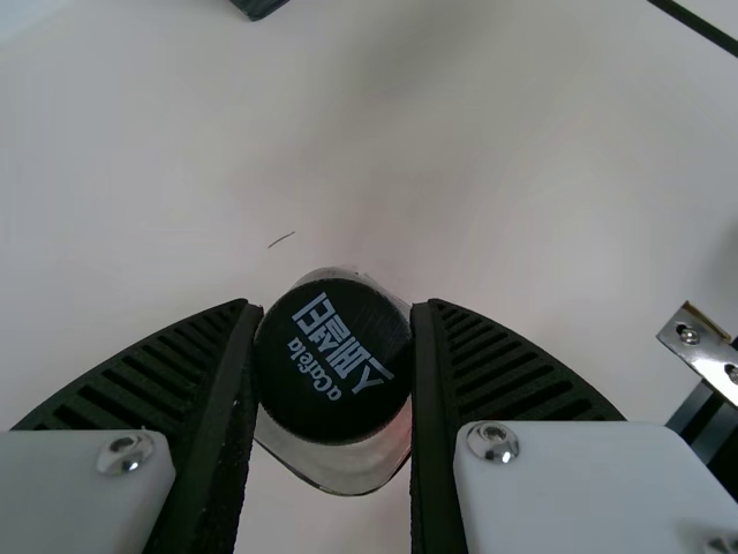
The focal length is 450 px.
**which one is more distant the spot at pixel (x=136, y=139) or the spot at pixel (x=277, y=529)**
Looks like the spot at pixel (x=136, y=139).

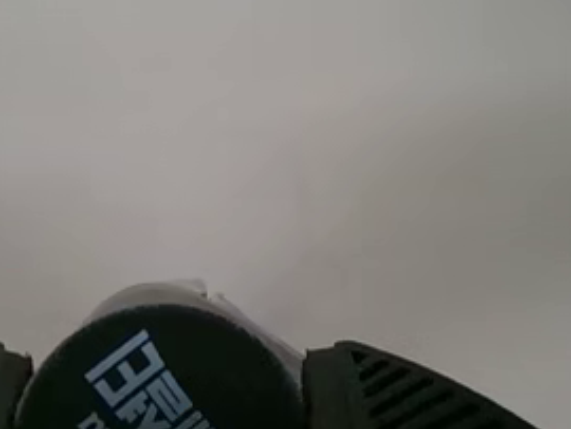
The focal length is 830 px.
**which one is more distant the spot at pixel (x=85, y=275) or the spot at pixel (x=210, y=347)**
Looks like the spot at pixel (x=85, y=275).

